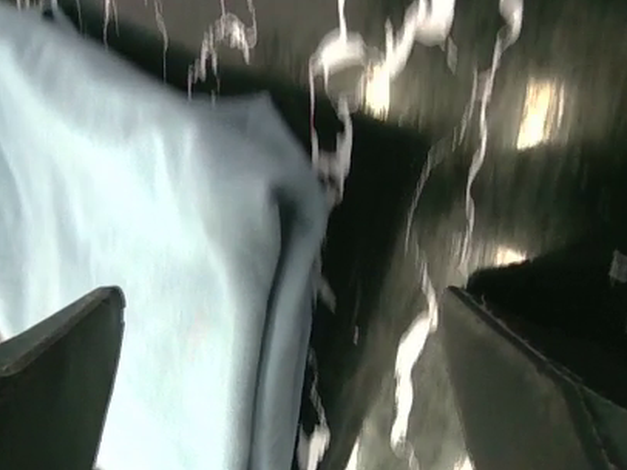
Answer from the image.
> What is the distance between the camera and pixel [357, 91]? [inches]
around 6 in
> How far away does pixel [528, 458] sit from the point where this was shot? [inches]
around 4 in
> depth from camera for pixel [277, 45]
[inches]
around 7 in
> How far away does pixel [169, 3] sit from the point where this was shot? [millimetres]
around 208 mm
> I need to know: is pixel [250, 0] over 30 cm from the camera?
no
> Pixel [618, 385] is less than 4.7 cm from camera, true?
no
